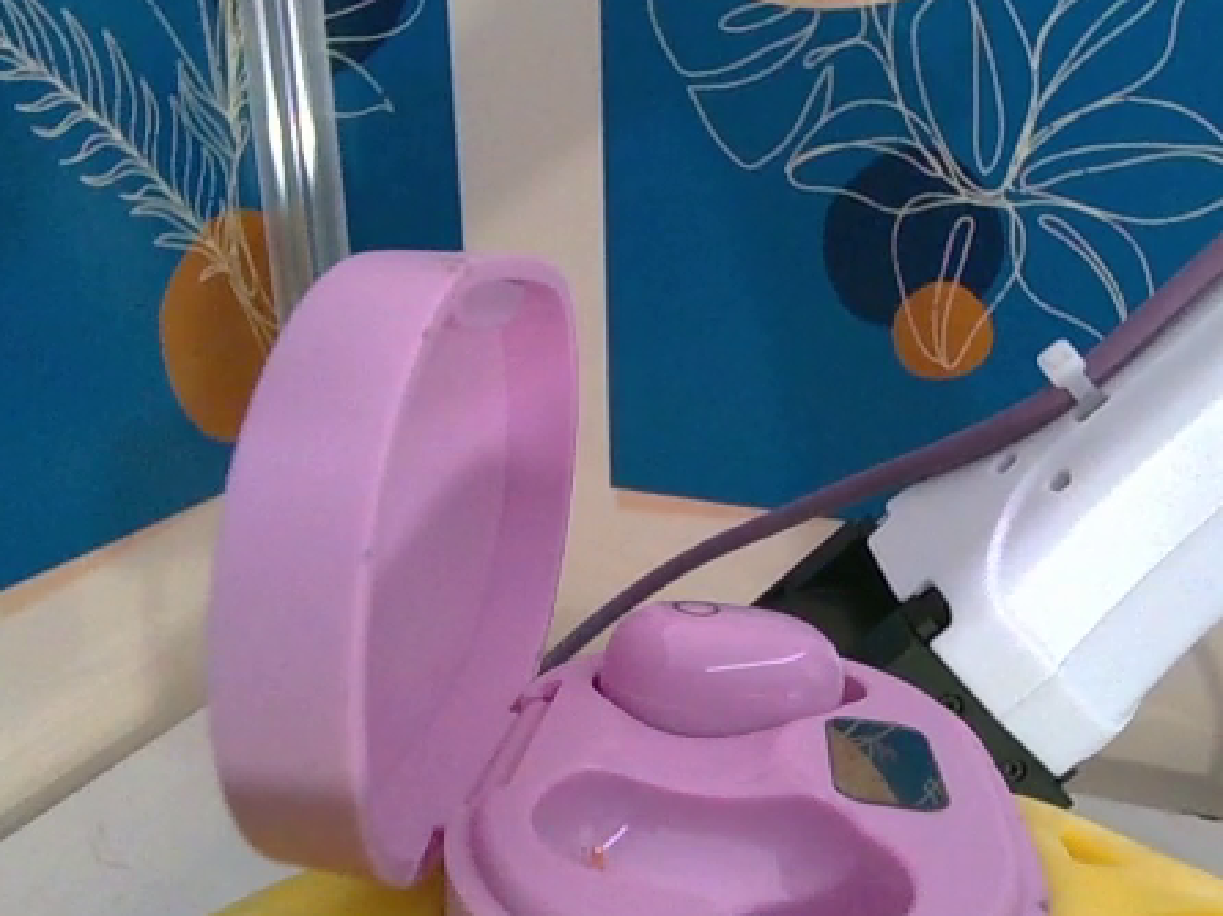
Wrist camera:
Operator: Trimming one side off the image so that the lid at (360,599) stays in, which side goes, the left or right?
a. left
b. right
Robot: b.
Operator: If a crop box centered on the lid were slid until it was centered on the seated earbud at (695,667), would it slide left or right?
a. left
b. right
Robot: b.
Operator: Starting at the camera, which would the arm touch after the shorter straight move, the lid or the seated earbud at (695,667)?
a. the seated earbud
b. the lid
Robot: b.
